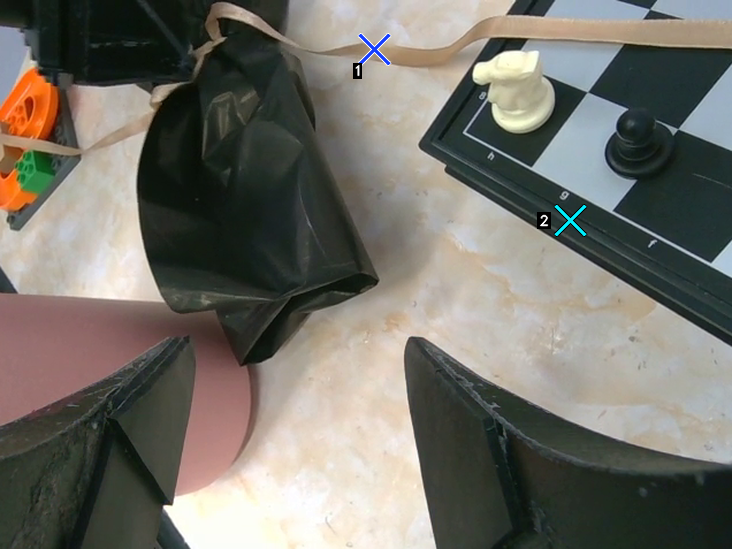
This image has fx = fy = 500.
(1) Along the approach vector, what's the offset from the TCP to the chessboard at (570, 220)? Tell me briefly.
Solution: 6.2 centimetres.
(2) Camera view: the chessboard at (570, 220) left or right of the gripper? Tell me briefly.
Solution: Should be right.
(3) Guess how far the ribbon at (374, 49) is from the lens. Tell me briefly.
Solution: Around 30.4 centimetres.
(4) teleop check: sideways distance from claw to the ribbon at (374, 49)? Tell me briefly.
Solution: Roughly 4.5 centimetres to the right for the ribbon at (374, 49).
